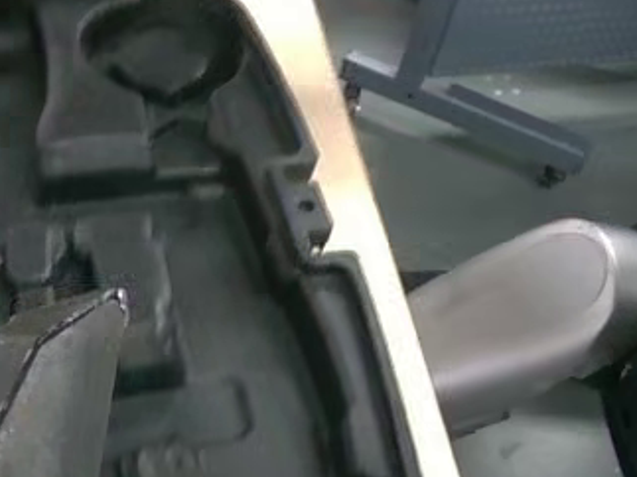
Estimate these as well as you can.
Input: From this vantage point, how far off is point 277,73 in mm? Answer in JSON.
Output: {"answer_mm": 278}
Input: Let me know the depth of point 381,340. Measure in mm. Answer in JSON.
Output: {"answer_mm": 216}
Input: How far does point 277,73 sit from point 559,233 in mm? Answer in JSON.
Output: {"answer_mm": 241}
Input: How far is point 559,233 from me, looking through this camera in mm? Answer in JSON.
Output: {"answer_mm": 454}
